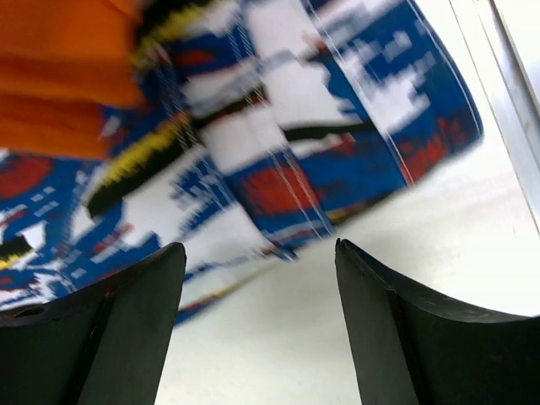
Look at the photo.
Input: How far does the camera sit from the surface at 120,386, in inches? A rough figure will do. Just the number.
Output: 3
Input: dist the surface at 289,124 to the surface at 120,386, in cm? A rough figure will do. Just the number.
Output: 12
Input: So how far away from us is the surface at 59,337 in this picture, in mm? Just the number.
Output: 62
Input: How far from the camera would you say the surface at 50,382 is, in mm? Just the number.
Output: 61
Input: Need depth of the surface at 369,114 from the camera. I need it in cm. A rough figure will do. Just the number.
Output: 15
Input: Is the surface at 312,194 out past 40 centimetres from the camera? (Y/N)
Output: N
